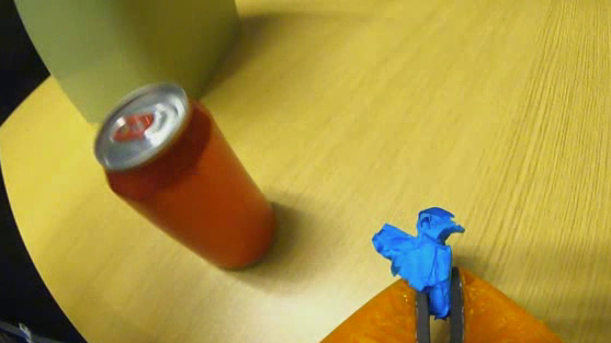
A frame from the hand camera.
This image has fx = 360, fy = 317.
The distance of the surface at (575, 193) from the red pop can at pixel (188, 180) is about 22.8 cm.
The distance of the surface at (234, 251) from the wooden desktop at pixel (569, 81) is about 31.5 cm.
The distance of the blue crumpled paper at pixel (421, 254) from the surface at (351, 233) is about 8.4 cm.
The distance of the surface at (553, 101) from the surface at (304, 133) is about 21.1 cm.
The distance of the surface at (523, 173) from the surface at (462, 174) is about 4.3 cm.
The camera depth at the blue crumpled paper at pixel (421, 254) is 13.2 cm.
